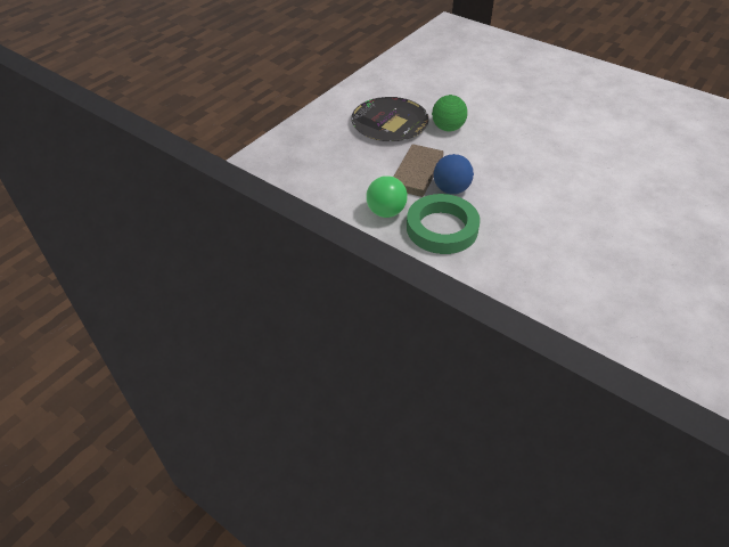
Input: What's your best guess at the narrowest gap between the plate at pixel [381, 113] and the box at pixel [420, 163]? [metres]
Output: 0.021
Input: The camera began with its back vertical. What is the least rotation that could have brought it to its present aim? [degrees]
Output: 48
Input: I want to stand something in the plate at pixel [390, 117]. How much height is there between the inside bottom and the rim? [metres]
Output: 0.011
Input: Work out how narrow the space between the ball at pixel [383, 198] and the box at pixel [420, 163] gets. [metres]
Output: 0.026
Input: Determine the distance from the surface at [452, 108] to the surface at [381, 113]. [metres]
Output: 0.157
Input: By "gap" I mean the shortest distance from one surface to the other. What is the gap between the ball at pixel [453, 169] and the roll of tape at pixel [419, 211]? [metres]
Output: 0.010
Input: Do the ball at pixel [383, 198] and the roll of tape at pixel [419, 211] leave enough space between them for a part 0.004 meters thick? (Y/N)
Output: Y
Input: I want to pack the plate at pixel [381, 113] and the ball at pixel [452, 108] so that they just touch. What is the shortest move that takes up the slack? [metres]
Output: 0.009
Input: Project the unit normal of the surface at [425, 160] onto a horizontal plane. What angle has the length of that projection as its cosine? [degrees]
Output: 90
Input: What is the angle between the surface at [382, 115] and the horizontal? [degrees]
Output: 0
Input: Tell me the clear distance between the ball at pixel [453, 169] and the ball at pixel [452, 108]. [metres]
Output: 0.116
